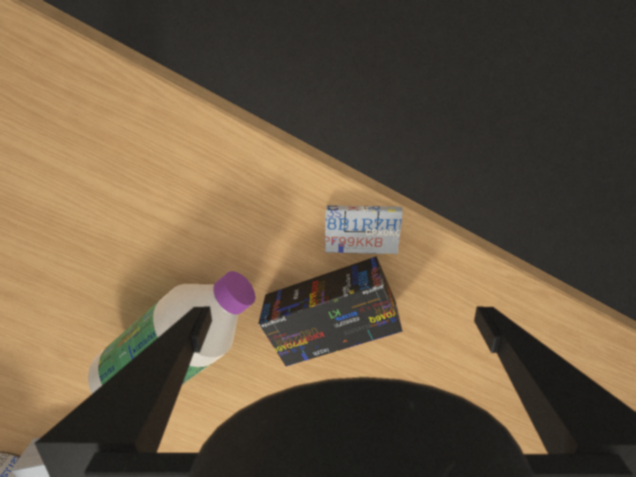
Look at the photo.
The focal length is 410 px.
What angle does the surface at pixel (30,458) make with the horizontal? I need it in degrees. 90
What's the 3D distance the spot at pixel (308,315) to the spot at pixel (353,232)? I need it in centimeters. 7
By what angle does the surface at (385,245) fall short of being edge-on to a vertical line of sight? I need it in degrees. 90
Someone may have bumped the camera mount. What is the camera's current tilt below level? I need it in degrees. 61
